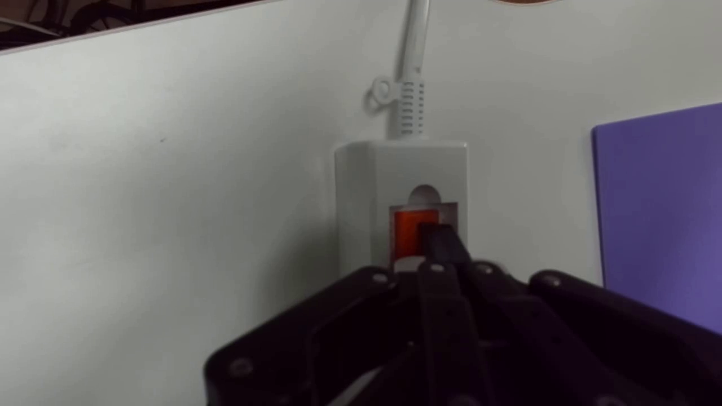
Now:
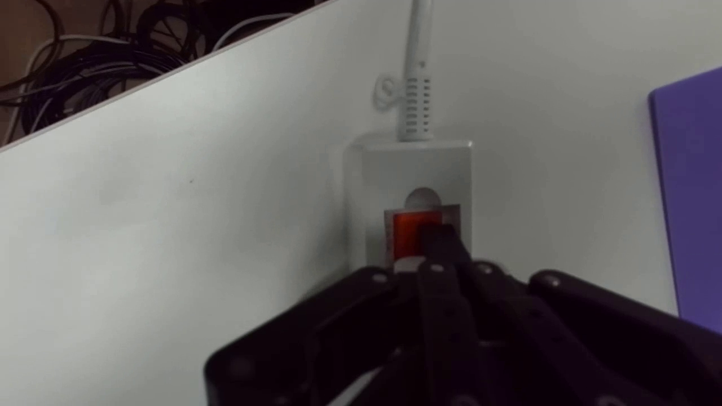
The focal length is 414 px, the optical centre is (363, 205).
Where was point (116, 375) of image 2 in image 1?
[32, 361]
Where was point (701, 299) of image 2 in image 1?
hidden
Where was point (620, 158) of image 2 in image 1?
[568, 182]
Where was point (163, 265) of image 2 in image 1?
[115, 232]
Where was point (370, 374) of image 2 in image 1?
on the gripper
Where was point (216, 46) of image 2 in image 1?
hidden
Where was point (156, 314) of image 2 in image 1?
[97, 289]
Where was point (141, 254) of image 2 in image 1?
[91, 216]
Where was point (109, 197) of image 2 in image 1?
[63, 145]
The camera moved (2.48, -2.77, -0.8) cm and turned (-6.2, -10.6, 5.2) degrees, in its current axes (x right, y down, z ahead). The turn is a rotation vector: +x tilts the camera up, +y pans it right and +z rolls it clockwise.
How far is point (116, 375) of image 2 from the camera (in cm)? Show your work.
Match in image 1: (32, 361)
Lens distortion: small
With the camera's turn undone = (32, 361) rotated by (6.2, 10.6, -5.2) degrees = (162, 319)
Shift in y = 319 − 375 = -56 px
Pixels from centre = 319 − 205 = 114 px
Depth = (focal length × move down − pixels from centre × move ahead) / shift = (414 × (-2.77) − 114 × (-0.8)) / (-56) = (-1146.78 − (-91.2)) / (-56) = -1055.58 / (-56) = 18.8 cm
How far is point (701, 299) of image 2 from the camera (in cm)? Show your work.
Match in image 1: hidden, so can't triangulate
Depth by eye ≈ 26.1 cm
